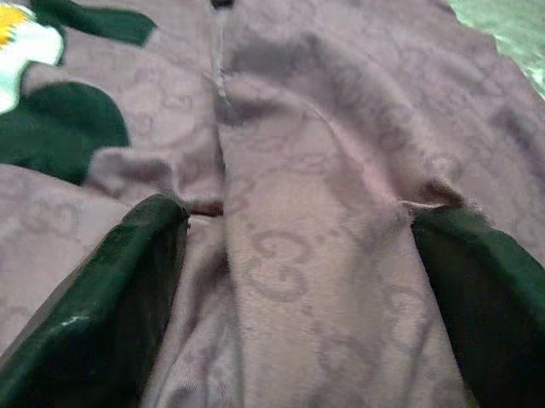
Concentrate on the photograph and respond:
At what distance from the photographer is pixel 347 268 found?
0.255 ft

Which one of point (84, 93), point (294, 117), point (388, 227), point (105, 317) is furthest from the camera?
point (84, 93)

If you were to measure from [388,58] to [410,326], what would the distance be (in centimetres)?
11.1

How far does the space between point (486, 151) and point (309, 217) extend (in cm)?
8.0

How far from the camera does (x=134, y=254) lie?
0.065m

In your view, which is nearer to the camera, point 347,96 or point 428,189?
point 428,189

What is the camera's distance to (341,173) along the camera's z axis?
0.329 ft

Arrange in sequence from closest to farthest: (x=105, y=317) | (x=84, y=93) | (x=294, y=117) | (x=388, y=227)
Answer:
(x=105, y=317), (x=388, y=227), (x=294, y=117), (x=84, y=93)

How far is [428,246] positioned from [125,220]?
0.071m

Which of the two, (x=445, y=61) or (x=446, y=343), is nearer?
(x=446, y=343)

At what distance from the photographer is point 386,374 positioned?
0.067 m

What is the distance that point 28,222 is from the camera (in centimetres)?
9.2

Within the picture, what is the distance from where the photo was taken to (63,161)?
12.0 cm

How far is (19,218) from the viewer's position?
0.092 metres

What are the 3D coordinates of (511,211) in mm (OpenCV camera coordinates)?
(77, 3, 112)

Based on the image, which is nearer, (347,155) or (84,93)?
(347,155)

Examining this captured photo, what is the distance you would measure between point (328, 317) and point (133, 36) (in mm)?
217

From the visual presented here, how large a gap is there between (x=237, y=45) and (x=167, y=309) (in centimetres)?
9.4

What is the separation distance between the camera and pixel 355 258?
0.080 m

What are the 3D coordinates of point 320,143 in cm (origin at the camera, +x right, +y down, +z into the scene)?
(1.5, -1.8, 10.8)

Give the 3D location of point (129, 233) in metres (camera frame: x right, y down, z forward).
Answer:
(-0.028, 0.006, 0.070)

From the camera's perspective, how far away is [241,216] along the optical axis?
0.301 ft
